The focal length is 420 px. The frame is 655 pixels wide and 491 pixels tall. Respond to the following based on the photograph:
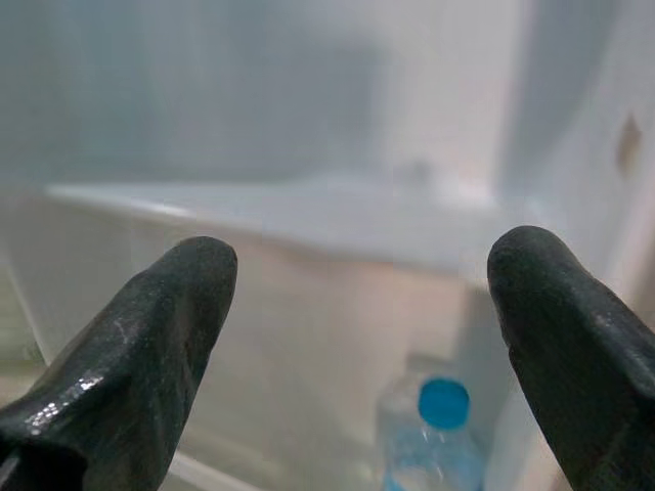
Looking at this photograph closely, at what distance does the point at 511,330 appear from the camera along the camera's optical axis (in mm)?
89

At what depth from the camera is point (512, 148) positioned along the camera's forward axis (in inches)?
7.79

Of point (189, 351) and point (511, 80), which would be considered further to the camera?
point (511, 80)

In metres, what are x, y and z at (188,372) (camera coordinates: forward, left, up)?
(0.076, 0.025, -0.024)

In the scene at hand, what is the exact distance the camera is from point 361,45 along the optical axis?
7.96 inches

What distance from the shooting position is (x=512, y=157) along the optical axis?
199 mm

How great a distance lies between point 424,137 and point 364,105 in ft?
0.113

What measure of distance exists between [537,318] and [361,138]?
6.26 inches

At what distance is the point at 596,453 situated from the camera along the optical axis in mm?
65

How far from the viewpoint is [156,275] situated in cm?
7.7

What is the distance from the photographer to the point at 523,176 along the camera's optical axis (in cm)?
20.0

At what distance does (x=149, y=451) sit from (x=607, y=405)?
0.228 feet

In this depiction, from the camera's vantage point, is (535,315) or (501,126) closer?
(535,315)

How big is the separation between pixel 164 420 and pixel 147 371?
0.038 feet

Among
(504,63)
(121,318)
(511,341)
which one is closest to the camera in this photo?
(121,318)

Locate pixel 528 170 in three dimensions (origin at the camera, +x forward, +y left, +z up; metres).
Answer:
(0.198, -0.096, 0.034)

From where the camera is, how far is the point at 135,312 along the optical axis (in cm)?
6.5

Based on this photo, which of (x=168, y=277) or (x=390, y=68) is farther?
(x=390, y=68)

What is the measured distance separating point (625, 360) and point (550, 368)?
1.8 cm

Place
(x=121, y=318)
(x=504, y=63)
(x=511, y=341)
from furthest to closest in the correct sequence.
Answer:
(x=504, y=63)
(x=511, y=341)
(x=121, y=318)

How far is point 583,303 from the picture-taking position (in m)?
0.068

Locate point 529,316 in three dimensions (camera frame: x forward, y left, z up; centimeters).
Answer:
(8.2, -4.0, -1.5)
